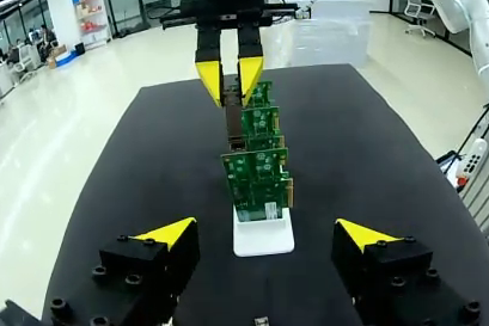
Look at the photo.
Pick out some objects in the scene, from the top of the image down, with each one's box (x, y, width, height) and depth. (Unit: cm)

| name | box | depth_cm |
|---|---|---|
| green circuit board | [242, 107, 38, 32] | 31.1 |
| green circuit board | [246, 135, 40, 17] | 32.2 |
| green circuit board | [222, 148, 71, 74] | 26.8 |
| white plastic stand | [233, 208, 61, 49] | 31.6 |

